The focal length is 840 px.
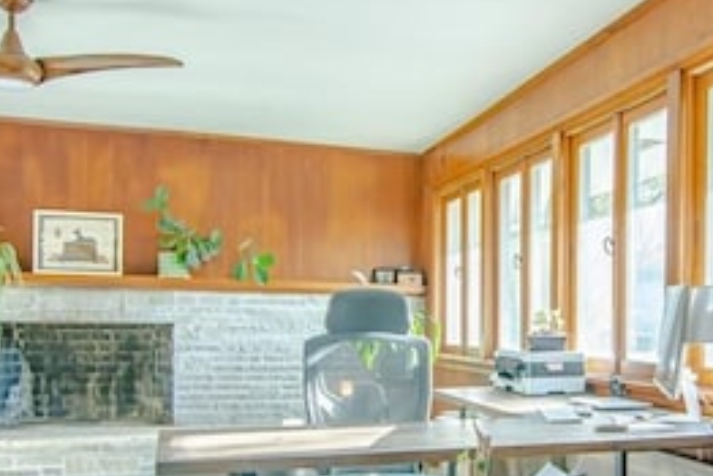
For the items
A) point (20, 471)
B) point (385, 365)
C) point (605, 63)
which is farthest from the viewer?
point (20, 471)

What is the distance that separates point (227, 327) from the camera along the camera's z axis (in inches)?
261

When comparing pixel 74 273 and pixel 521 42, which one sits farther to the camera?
pixel 74 273

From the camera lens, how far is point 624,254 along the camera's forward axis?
3757mm

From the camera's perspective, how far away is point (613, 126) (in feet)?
13.1

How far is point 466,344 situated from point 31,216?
10.8 ft

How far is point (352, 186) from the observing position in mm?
7151

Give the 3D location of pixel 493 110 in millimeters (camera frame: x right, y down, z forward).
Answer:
(905, -806, 5474)

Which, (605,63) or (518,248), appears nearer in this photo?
(605,63)

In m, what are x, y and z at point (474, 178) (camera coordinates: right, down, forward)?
(0.84, -0.40, 5.87)

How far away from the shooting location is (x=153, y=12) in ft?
13.7

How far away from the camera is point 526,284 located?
4869mm

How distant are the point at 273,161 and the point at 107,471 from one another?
8.79ft

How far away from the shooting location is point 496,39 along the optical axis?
4221 millimetres

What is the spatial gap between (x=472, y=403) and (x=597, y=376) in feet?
2.35

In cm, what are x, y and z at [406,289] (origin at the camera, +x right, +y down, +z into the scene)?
(44, 43, 688)

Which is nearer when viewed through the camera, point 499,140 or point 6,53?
point 6,53

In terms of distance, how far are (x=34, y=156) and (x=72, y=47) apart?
2186 mm

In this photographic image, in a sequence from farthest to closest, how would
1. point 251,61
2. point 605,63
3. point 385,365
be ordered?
point 251,61 → point 605,63 → point 385,365

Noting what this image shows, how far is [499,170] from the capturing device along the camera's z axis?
5.46 meters

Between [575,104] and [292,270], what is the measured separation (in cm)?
335

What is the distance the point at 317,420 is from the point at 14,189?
4.18 meters

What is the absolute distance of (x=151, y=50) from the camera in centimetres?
484
